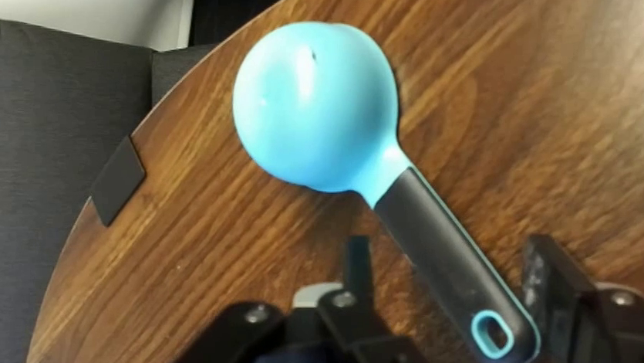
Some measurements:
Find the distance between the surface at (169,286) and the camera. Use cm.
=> About 28.8 cm.
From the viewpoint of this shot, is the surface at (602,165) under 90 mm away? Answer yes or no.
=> no
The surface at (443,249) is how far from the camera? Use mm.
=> About 178 mm from the camera.
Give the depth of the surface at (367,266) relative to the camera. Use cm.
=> 14.3 cm or so.
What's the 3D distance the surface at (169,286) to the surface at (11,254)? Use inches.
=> approx 47.9 in
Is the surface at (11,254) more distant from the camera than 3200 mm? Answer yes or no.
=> no
